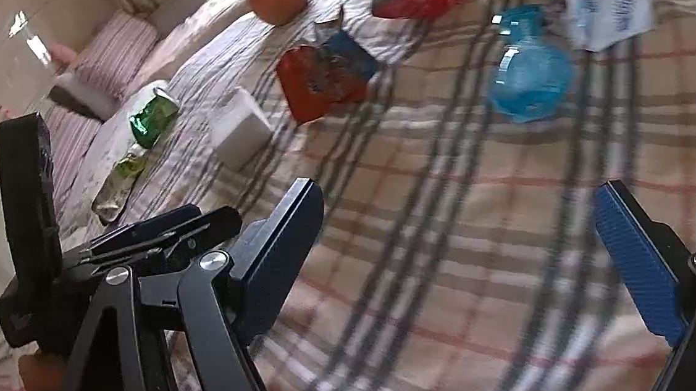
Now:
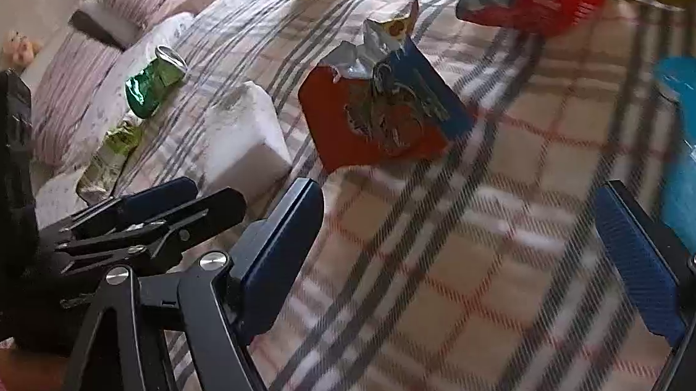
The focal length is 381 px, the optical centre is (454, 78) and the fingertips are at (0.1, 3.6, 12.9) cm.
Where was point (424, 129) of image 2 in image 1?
[354, 81]
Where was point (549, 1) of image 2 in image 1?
out of view
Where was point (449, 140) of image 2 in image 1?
[368, 83]
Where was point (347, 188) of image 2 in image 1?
[310, 133]
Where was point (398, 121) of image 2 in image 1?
[338, 78]
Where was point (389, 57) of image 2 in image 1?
[329, 40]
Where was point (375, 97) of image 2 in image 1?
[321, 62]
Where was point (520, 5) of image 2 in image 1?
out of view
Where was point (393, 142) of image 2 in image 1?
[336, 92]
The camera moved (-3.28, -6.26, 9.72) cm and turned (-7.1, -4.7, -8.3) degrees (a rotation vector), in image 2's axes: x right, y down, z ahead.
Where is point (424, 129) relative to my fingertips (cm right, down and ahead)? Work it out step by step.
Match in image 1: (354, 81)
Lens distortion: small
Corrected for the turn = (354, 81) rotated by (7.1, 4.7, 8.3) degrees = (390, 22)
Parallax in y = 22 − 129 = -107 px
Pixels from centre = 22 − 78 = -56 px
Depth = (focal length × move down − pixels from centre × move ahead) / parallax = (381 × (-6.26) − (-56) × 9.72) / (-107) = (-2385.06 − (-544.32)) / (-107) = -1840.74 / (-107) = 17.2 cm
Right of the camera = (x − centre x) × depth / focal length = (424 − 454) × 17.2 / 381 = -1.4 cm
Down from the camera = (y − centre y) × depth / focal length = (129 − 78) × 17.2 / 381 = 2.3 cm
Offset = (right, down, depth) − fingertips = (-1.4, 2.3, 17.2) − (0.1, 3.6, 12.9) = (-1.5, -1.3, 4.3) cm
Between the fingers? no
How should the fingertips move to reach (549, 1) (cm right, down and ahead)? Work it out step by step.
Match in image 1: out of view, so can't triangulate
Depth ≈ 17.1 cm
Right of the camera ≈ 4.4 cm
Down from the camera ≈ -3.6 cm
Offset = (right, down, depth) − fingertips = (4.4, -3.6, 17.1) − (0.1, 3.6, 12.9) = (4.3, -7.2, 4.2) cm
Between the fingers? no
